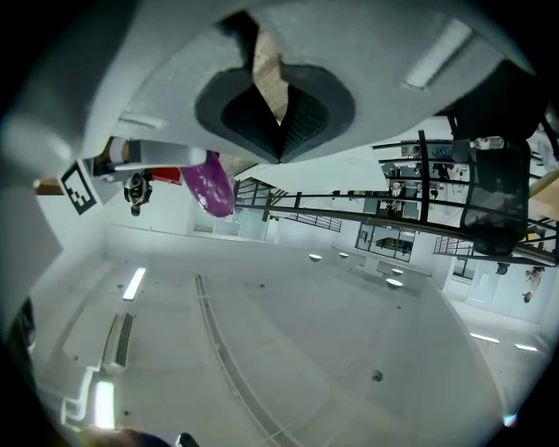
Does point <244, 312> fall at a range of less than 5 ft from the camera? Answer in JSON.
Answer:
{"answer": false}
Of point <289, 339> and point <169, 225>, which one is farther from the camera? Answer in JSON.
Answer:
{"answer": "point <169, 225>"}
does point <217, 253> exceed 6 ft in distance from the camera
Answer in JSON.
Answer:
{"answer": true}
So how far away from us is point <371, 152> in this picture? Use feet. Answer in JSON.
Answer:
{"answer_ft": 1.7}
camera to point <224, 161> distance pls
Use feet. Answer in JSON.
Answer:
{"answer_ft": 10.7}
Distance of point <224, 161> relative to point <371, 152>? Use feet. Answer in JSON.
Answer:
{"answer_ft": 11.9}
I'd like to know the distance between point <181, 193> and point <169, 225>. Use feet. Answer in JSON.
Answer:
{"answer_ft": 3.5}
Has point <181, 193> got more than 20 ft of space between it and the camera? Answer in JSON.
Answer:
{"answer": false}
